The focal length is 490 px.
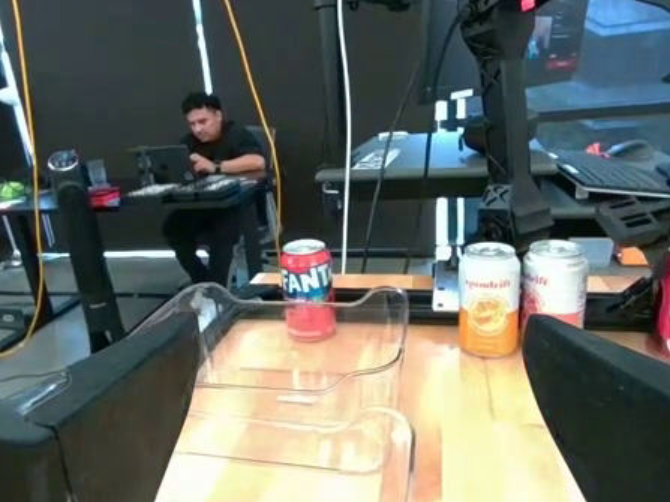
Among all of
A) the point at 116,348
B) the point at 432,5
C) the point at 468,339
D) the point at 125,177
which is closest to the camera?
the point at 116,348

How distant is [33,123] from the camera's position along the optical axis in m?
3.35

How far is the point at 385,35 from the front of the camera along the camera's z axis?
2.87m

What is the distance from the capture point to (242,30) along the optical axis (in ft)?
9.75

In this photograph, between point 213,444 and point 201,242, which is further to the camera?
point 201,242

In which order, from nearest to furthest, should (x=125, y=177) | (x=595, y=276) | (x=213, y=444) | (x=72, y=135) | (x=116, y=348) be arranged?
(x=116, y=348) < (x=213, y=444) < (x=595, y=276) < (x=125, y=177) < (x=72, y=135)

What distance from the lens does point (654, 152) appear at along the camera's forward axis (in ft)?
4.03

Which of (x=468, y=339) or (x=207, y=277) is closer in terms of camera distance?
(x=468, y=339)

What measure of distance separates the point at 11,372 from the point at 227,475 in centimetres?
236.7

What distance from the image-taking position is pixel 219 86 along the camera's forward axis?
3.10 meters

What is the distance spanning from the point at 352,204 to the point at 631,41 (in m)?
2.52

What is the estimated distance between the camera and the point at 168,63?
10.197 feet

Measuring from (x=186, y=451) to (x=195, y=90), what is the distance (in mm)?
3064

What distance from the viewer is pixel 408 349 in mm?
605

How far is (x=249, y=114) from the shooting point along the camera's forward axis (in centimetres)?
311.3

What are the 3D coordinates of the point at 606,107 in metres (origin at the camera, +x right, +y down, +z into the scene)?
(1.536, -0.819, 2.842)

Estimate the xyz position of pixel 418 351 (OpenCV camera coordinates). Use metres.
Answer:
(0.101, 0.122, 0.599)

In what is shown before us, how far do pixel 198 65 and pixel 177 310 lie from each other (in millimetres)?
2945

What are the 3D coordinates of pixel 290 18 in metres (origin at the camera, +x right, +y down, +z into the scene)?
(-0.277, -1.405, 2.909)

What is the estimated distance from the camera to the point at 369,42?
289.4cm

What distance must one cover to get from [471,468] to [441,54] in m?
0.68

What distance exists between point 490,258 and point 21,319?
2962 mm

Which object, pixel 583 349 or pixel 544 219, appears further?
pixel 544 219
